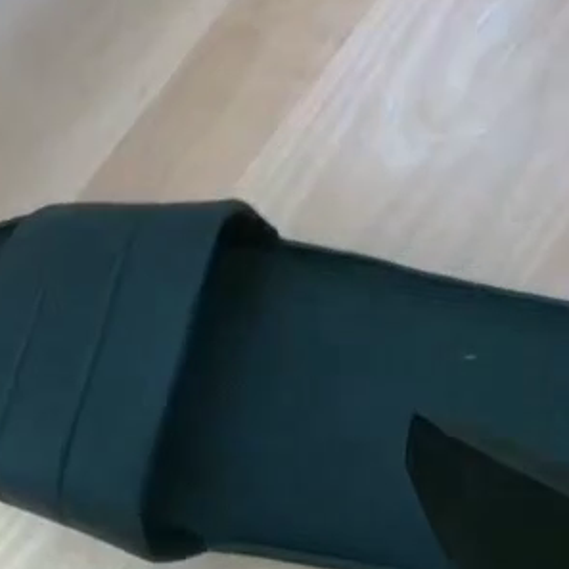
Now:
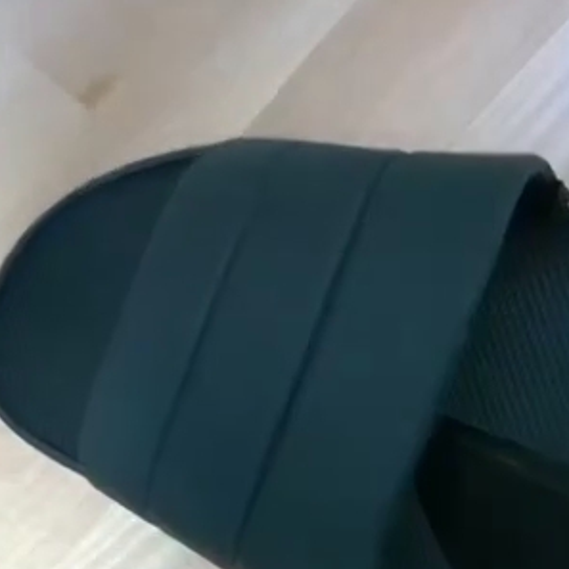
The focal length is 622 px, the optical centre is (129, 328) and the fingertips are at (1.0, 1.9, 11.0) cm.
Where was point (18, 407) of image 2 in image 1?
out of view
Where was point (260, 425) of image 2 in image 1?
[68, 400]
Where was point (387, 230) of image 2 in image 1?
[143, 258]
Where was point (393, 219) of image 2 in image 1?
[146, 250]
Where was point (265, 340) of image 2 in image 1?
[69, 342]
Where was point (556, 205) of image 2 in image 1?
[265, 236]
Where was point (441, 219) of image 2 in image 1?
[175, 245]
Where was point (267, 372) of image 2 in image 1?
[71, 364]
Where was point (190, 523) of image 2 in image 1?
[25, 485]
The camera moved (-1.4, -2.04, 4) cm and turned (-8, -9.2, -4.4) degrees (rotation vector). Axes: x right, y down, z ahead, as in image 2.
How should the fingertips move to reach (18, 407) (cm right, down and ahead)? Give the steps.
Same point in image 1: out of view, so can't triangulate
Estimated depth: about 16.0 cm
Right of the camera = (x - centre x) * depth / focal length = (18 - 129) * 16.0 / 622 = -2.9 cm
Down from the camera = (y - centre y) * depth / focal length = (407 - 328) * 16.0 / 622 = 2.0 cm
From the fingertips = (right, down, depth) - fingertips = (-2.9, 2.0, 16.0) - (1.0, 1.9, 11.0) = (-3.9, 0.1, 5.0) cm
Is that point where the fingertips would close? no
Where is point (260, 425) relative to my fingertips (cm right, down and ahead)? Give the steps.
Same point in image 1: (68, 400)
Lens distortion: small
With the camera's turn undone = (68, 400) rotated by (8, 9.2, 4.4) degrees = (166, 312)
Shift in y = 312 - 425 = -113 px
Pixels from centre = 312 - 328 = -16 px
Depth = (focal length * move down - pixels from centre * move ahead) / shift = (622 * (-2.04) - (-16) * 4) / (-113) = (-1268.88 - (-64)) / (-113) = -1204.88 / (-113) = 10.7 cm
Right of the camera = (x - centre x) * depth / focal length = (260 - 129) * 10.7 / 622 = 2.3 cm
Down from the camera = (y - centre y) * depth / focal length = (425 - 328) * 10.7 / 622 = 1.7 cm
From the fingertips = (right, down, depth) - fingertips = (2.3, 1.7, 10.7) - (1.0, 1.9, 11.0) = (1.3, -0.2, -0.3) cm
Is that point where the fingertips would close? yes
